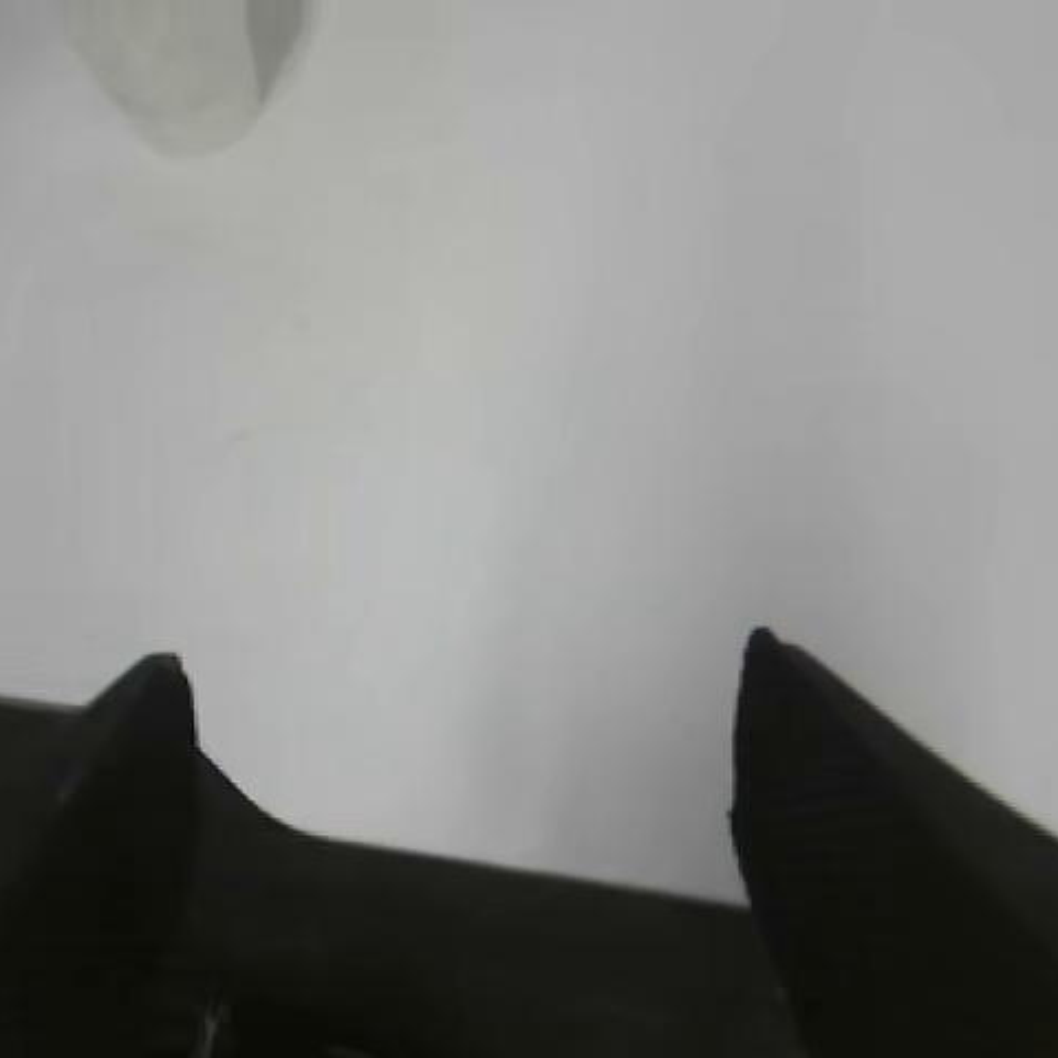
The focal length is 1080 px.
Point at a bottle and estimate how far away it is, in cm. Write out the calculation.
Pixel: (173, 60)
Opposite edges: (98, 78), (256, 78)
Apparent size = 256 - 98 = 158 px
Real size ~ 5.8 cm
Distance = focal length * real size / apparent size = 1080 * 5.8 / 158 = 39.6 cm
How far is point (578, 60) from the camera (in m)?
0.428
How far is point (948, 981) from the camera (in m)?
0.075
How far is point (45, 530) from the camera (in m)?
0.359
